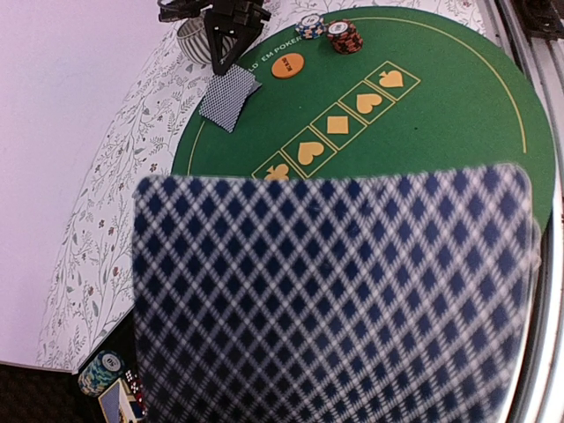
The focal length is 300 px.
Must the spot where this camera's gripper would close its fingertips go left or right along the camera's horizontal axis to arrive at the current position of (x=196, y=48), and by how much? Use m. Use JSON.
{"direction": "left", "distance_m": 0.139}

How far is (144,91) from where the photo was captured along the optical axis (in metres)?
0.56

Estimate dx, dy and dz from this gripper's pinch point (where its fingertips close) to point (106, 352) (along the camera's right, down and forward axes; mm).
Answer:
(-228, 137, 224)

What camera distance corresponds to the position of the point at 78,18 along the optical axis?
451 mm

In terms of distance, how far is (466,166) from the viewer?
247mm

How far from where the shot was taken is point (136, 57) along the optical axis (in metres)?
0.60

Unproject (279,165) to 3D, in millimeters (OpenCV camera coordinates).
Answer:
(0, -48, 338)

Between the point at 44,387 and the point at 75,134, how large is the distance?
477 mm

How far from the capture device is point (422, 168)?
26.7 centimetres

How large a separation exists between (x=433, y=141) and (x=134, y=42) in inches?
26.86

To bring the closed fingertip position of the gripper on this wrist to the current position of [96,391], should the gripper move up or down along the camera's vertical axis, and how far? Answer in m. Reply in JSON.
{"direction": "down", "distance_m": 0.195}

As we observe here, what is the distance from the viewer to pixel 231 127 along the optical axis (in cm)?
39.2

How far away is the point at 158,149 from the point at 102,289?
0.790 ft

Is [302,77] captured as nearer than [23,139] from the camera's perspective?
Yes

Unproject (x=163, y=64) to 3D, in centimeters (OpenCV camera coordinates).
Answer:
(-25.6, -31.4, 57.7)

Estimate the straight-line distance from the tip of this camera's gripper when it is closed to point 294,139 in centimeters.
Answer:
28.2

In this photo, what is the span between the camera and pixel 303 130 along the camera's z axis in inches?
13.45

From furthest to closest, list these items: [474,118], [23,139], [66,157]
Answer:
[66,157], [23,139], [474,118]

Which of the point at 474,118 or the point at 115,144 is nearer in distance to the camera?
the point at 474,118

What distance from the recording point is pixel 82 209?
1.658ft

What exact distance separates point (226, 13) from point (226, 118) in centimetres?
14.4

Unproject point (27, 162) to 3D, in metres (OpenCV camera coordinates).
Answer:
(-0.479, -0.086, 0.427)

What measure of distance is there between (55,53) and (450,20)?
698 mm

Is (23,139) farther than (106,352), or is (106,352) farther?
(23,139)

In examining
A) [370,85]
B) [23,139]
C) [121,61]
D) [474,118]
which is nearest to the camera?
[474,118]

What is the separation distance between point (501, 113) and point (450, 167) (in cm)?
9.4

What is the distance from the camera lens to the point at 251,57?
1.448ft
